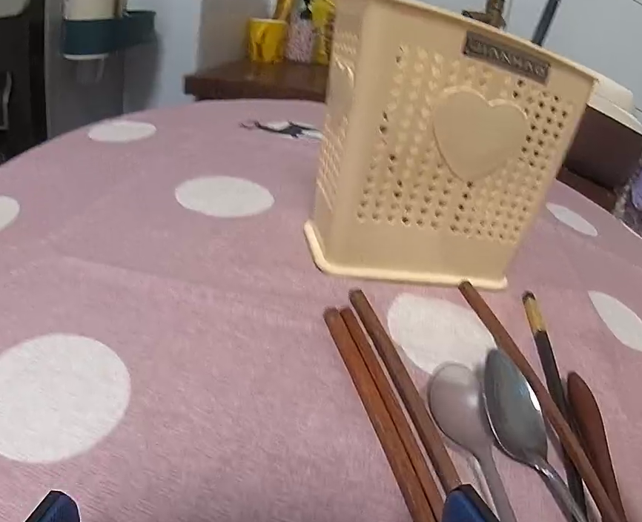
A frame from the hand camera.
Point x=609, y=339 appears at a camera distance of 27 cm.
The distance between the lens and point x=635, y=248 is 47 cm.
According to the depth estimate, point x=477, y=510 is 9 cm from the camera.
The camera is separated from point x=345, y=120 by 22 cm.
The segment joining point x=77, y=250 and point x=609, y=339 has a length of 35 cm.
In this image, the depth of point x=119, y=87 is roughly 81 cm.
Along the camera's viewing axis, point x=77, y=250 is 24 cm out.
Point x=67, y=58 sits 60 cm from the camera.
